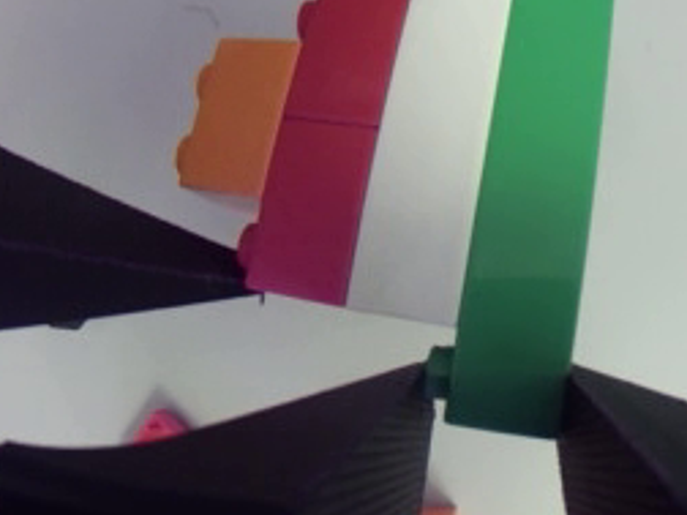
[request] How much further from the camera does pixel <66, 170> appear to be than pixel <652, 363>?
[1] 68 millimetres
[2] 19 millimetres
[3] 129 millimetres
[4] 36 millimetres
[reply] 1
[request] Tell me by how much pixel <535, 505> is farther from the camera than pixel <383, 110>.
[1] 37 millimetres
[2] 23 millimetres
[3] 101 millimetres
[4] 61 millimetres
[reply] 4
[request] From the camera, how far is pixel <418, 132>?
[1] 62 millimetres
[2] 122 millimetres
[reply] 2
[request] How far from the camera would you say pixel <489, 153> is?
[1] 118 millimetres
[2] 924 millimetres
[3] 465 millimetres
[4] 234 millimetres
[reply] 1
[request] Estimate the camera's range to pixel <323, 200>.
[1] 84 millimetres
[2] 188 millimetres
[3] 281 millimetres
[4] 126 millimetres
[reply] 4
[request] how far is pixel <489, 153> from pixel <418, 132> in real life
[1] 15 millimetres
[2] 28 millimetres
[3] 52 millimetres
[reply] 1
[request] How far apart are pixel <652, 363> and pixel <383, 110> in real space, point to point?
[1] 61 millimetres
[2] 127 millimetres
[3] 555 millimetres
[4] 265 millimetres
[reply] 2
